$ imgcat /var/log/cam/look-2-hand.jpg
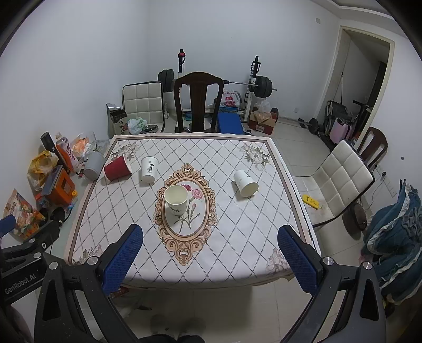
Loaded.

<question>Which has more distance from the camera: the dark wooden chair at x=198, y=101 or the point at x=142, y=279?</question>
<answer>The dark wooden chair at x=198, y=101</answer>
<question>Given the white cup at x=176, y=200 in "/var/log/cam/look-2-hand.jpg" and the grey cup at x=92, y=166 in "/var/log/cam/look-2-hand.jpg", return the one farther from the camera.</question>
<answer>The grey cup</answer>
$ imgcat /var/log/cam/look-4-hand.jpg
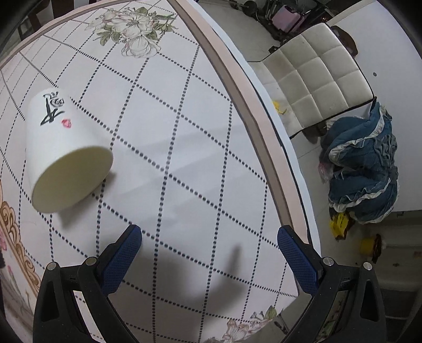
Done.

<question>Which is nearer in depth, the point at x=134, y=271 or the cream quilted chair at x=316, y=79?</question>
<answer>The point at x=134, y=271</answer>
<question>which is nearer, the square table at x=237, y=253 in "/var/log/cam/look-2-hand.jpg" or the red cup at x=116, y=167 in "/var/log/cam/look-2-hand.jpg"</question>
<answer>The square table</answer>
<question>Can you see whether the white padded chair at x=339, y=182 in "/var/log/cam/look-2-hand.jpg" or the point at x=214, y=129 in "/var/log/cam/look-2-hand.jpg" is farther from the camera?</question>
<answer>The point at x=214, y=129 in "/var/log/cam/look-2-hand.jpg"</answer>
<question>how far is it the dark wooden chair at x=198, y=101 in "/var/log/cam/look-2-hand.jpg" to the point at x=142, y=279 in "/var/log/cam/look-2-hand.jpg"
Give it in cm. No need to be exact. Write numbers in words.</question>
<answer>One hundred thirty centimetres</answer>
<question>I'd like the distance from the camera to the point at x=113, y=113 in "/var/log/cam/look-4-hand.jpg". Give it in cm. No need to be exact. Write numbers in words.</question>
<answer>Thirteen centimetres</answer>
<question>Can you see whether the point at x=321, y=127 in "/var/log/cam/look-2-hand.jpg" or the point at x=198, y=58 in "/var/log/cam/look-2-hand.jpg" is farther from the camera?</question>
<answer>The point at x=321, y=127 in "/var/log/cam/look-2-hand.jpg"</answer>
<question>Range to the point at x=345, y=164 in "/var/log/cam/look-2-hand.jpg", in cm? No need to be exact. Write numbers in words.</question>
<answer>Eighty centimetres</answer>
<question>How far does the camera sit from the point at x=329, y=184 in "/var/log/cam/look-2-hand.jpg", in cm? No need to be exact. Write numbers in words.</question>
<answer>Ninety-four centimetres</answer>
